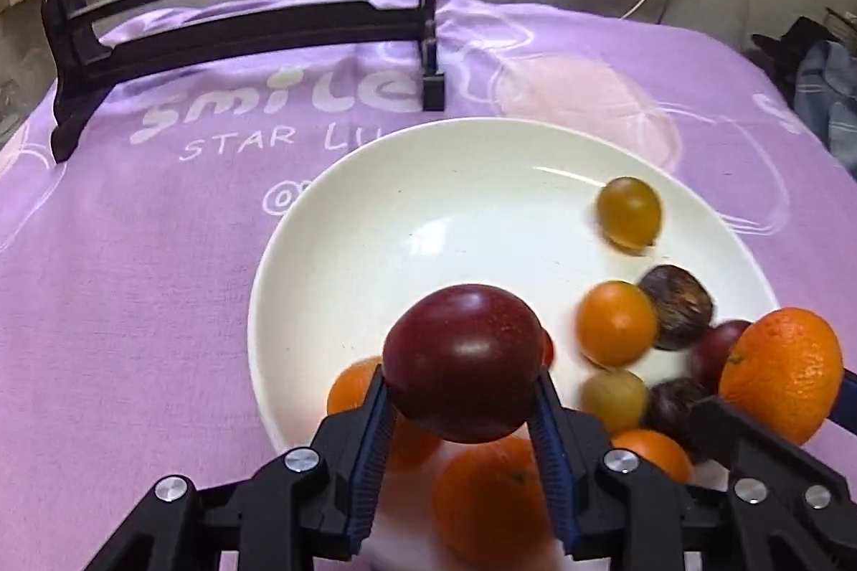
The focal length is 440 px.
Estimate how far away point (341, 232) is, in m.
0.21
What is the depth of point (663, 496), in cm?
6.5
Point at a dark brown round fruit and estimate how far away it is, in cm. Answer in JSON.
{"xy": [464, 352], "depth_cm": 9.8}
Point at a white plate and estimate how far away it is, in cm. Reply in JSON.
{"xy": [472, 199], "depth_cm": 24.4}
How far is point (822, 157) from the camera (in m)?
0.34
